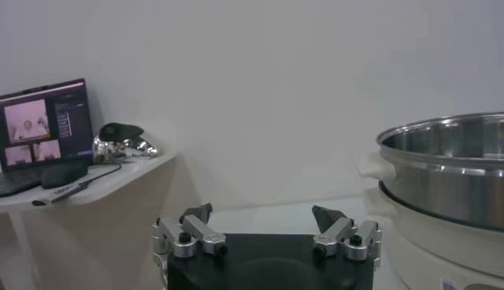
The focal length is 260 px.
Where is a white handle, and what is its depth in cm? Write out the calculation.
Pixel: (375, 169)
Opposite edges: (356, 165), (393, 165)
Span in pixels = 393 - 356 = 37 px
Real span ≈ 4.9 cm
Depth = focal length * real span / span in pixels = 260 * 4.9 / 37 = 34.4 cm
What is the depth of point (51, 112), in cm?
79.1
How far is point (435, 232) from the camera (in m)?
0.31
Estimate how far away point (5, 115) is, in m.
0.82
